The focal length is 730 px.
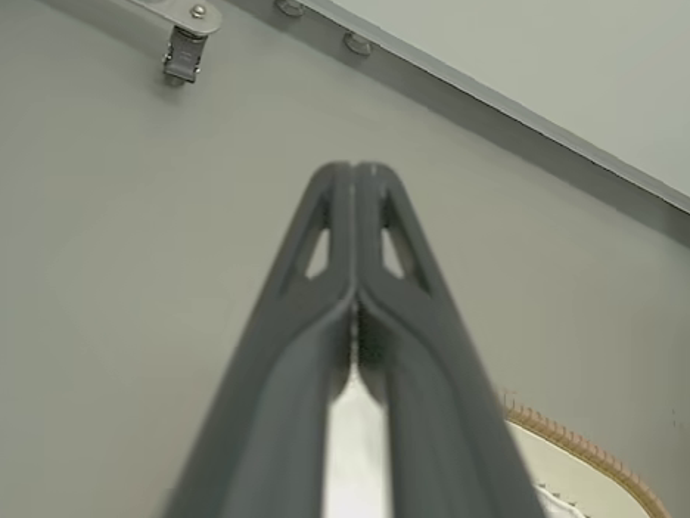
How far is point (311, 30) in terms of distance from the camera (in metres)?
0.807

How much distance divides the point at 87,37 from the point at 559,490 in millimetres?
548

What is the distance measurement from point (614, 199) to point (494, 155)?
0.570 ft

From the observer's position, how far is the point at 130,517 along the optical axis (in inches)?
19.06

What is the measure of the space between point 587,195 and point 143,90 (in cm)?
53.6

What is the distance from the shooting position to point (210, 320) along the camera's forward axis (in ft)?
1.889

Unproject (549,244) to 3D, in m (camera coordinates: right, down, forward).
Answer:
(0.224, -0.018, 0.800)

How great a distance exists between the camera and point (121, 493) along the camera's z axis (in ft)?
1.605

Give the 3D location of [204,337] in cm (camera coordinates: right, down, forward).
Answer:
(-10.7, 5.8, 56.6)

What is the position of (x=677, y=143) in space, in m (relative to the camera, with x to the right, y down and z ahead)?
(0.361, -0.125, 0.774)

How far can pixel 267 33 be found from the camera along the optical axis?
771 millimetres

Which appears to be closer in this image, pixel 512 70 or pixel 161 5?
pixel 161 5

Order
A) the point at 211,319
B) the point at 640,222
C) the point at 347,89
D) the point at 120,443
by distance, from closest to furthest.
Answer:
the point at 120,443 → the point at 211,319 → the point at 347,89 → the point at 640,222

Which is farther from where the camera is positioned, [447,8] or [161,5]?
[447,8]

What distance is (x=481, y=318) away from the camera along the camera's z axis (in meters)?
0.703

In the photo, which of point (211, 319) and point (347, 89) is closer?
point (211, 319)

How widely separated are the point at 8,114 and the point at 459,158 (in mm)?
466

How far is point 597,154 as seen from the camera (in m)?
0.806

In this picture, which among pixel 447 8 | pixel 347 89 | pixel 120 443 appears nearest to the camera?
pixel 120 443

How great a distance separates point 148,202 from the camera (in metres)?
0.600

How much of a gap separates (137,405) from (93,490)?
0.204ft

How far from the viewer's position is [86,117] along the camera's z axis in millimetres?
613

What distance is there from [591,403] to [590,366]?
0.040 metres
